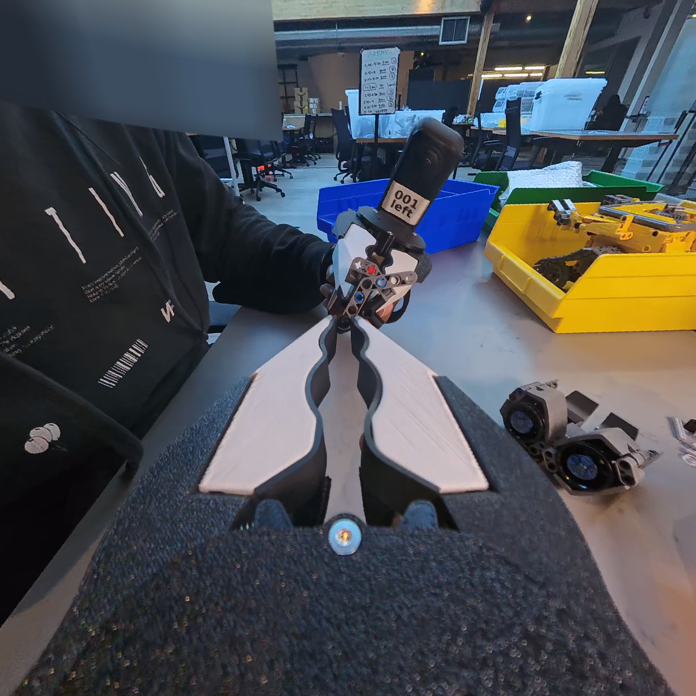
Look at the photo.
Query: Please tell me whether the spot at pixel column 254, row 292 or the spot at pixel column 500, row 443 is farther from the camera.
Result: The spot at pixel column 254, row 292
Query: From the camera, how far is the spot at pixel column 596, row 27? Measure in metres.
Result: 4.829 metres
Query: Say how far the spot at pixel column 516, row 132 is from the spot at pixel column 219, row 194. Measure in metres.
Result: 3.572 metres
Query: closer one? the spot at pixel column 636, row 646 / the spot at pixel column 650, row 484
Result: The spot at pixel column 636, row 646
